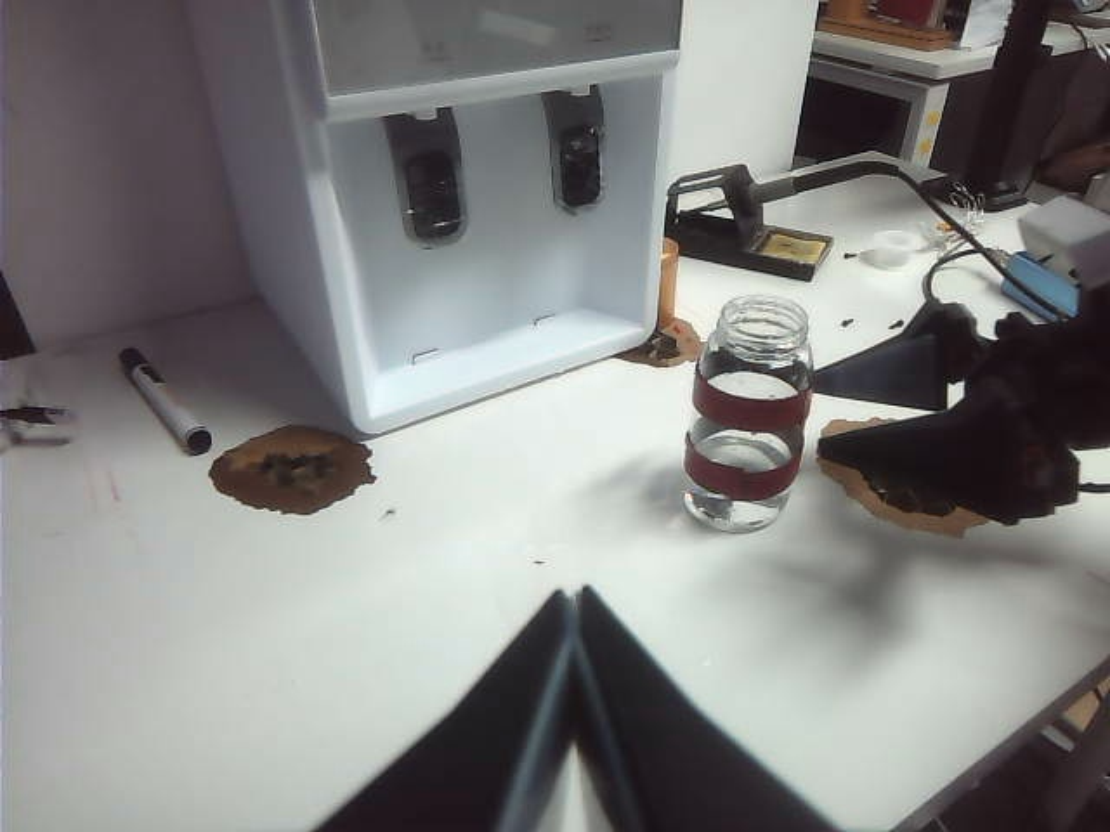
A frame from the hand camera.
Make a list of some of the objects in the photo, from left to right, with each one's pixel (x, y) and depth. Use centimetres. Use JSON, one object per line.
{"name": "brown cork coaster", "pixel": [302, 470], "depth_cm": 51.1}
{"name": "white dispenser box", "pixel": [444, 205], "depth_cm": 47.3}
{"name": "brown cork coaster", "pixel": [673, 344], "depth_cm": 63.8}
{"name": "clear glass jar", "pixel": [753, 377], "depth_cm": 40.3}
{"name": "brown cork coaster", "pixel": [956, 522], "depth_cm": 46.8}
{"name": "blue electronic device", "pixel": [1062, 292], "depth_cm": 63.6}

